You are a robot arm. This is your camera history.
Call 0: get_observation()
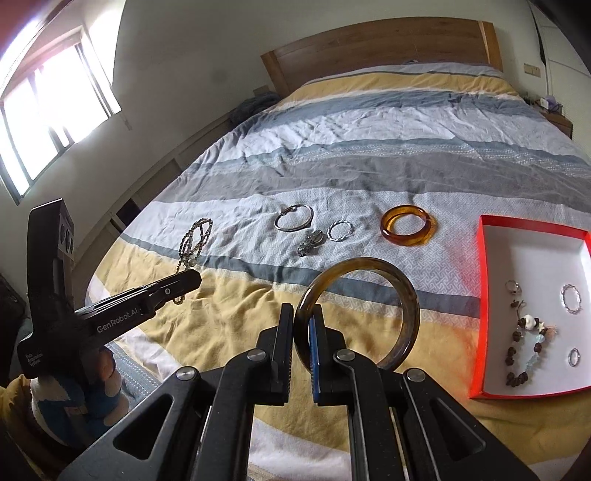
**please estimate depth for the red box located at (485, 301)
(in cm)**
16.2

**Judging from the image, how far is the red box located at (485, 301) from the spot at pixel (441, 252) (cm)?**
9.3

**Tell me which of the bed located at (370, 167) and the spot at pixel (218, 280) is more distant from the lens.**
bed located at (370, 167)

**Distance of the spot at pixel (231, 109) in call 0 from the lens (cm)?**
173.4

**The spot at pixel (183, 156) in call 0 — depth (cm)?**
147.4

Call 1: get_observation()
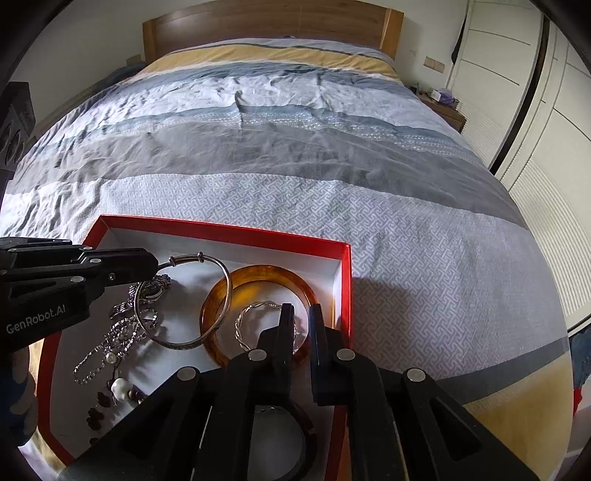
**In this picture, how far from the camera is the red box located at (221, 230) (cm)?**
13.7

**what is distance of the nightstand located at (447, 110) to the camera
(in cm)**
100.8

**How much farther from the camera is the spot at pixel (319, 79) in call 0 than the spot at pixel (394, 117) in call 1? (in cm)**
78.6

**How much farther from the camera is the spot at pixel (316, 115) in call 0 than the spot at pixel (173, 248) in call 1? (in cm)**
71.8

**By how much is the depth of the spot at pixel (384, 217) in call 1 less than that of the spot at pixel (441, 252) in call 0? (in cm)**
4.7

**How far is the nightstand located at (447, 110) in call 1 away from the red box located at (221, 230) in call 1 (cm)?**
157.6

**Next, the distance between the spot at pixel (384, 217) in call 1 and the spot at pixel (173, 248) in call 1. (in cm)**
18.1

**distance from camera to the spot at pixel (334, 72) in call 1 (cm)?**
69.8

